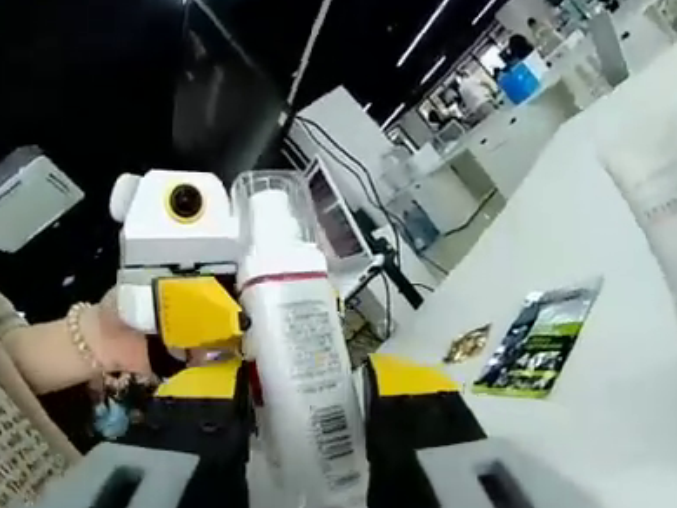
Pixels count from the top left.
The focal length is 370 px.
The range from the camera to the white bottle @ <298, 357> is 11.1 cm.
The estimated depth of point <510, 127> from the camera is 250.2 cm.
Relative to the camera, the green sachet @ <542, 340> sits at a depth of 35.0 cm.
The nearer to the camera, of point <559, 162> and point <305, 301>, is point <305, 301>.
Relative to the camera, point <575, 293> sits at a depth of 36.5 cm.
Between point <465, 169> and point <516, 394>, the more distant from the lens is point <465, 169>.
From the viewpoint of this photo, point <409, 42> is 474.2 cm away.
